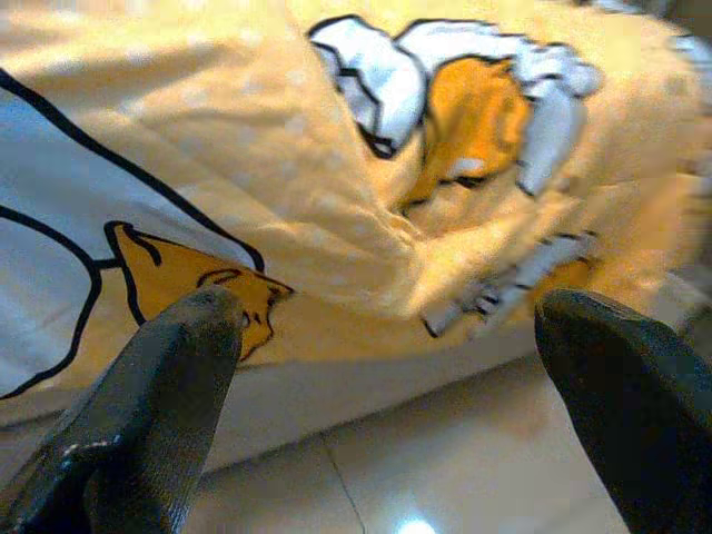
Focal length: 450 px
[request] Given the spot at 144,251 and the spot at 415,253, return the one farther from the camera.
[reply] The spot at 415,253.
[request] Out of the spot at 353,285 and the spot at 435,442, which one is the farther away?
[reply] The spot at 435,442.
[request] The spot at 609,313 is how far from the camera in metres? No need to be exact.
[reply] Approximately 0.08 m.
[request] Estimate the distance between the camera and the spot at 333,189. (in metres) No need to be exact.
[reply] Approximately 0.29 m.
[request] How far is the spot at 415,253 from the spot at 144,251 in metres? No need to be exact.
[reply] Approximately 0.22 m.
